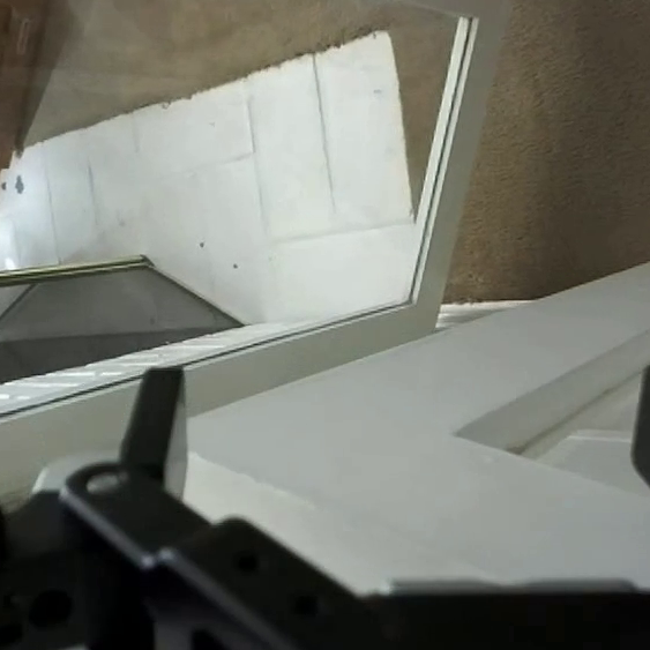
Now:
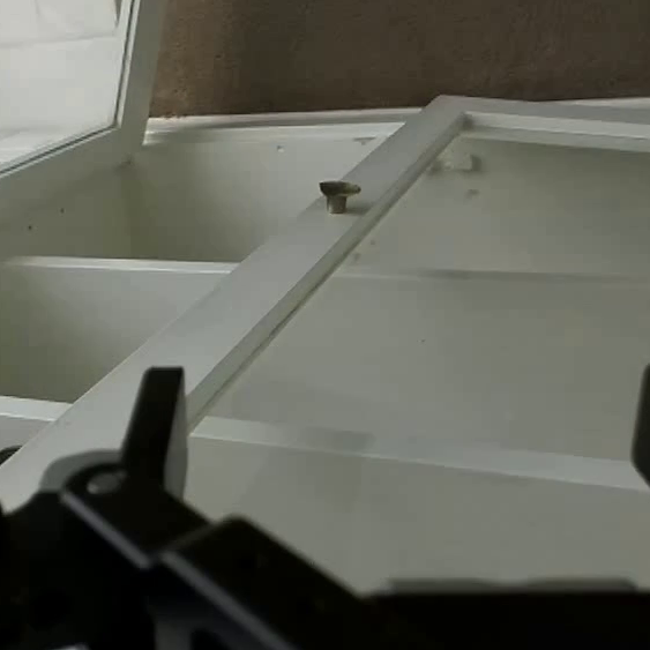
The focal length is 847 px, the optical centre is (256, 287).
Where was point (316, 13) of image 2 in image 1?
[636, 188]
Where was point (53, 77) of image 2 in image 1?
[342, 266]
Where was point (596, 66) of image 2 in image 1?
out of view
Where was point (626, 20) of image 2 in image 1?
out of view
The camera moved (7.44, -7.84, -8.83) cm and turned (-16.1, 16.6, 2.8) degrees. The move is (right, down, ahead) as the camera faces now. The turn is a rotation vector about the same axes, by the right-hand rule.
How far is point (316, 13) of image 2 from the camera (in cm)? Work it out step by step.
Match in image 1: (636, 188)
Lens distortion: small
Corrected for the turn = (636, 188) rotated by (16.1, -16.6, -2.8) degrees = (373, -63)
Disparity in y = -63 - 13 = -76 px
Pixels from centre = -63 - 287 = -350 px
Depth = (focal length × move down - pixels from centre × move ahead) / disparity = (847 × (-7.84) - (-350) × (-8.83)) / (-76) = (-6640.48 - 3090.5) / (-76) = -9730.98 / (-76) = 128.0 cm
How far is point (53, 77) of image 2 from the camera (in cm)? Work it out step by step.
Match in image 1: (342, 266)
Lens distortion: small
Corrected for the turn = (342, 266) rotated by (16.1, -16.6, -2.8) degrees = (84, 18)
Disparity in y = 18 - 77 = -59 px
Pixels from centre = 18 - 287 = -269 px
Depth = (focal length × move down - pixels from centre × move ahead) / disparity = (847 × (-7.84) - (-269) × (-8.83)) / (-59) = (-6640.48 - 2375.27) / (-59) = -9015.75 / (-59) = 152.8 cm
